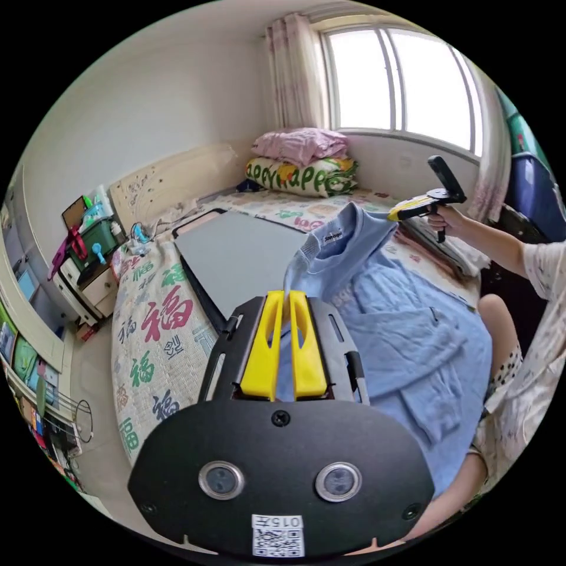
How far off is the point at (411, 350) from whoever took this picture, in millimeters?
351 mm
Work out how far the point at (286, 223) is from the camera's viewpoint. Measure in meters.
0.990 m
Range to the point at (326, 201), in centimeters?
131.4 cm
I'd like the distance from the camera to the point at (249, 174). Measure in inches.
69.3 in
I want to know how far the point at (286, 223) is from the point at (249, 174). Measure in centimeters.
135.8 cm
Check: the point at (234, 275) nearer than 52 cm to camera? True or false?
false
